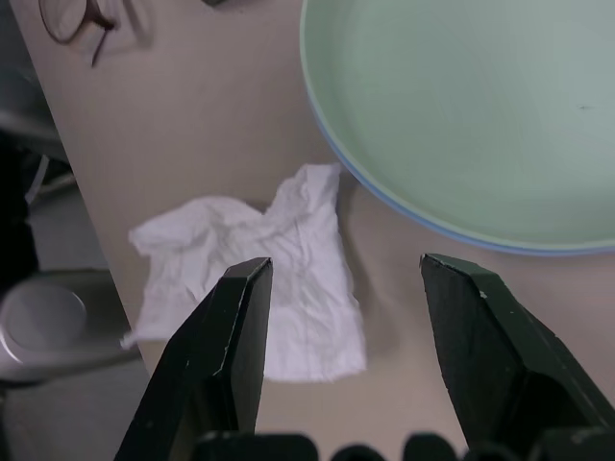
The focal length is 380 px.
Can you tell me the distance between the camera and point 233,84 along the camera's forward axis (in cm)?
18.4

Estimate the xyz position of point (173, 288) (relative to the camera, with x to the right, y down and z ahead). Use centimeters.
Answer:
(-5.6, 2.5, 16.3)

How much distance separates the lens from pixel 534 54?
0.16 meters

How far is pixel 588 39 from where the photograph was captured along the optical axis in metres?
0.15

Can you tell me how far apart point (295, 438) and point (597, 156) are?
6.08 inches

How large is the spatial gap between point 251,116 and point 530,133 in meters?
0.12

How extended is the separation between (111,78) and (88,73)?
1.4 cm

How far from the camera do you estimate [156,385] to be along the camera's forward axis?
0.199 ft

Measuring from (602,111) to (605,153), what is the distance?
0.060 feet

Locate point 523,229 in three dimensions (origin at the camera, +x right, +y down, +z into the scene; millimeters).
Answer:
(80, -1, 137)

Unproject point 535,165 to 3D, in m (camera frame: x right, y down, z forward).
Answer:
(0.090, -0.026, 0.145)

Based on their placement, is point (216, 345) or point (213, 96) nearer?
point (216, 345)

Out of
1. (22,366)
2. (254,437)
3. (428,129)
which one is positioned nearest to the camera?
(254,437)

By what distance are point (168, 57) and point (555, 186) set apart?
18.9cm

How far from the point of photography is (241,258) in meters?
0.16

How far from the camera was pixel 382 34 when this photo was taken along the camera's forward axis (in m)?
0.17

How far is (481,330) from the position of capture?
71 mm

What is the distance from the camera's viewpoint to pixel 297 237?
6.11 inches

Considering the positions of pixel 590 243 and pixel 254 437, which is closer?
pixel 254 437

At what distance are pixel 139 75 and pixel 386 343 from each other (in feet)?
0.59

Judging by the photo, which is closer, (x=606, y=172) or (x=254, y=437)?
(x=254, y=437)

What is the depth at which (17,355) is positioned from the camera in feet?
0.94

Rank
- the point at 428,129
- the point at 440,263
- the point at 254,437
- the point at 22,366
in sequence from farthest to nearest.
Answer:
the point at 22,366, the point at 428,129, the point at 440,263, the point at 254,437
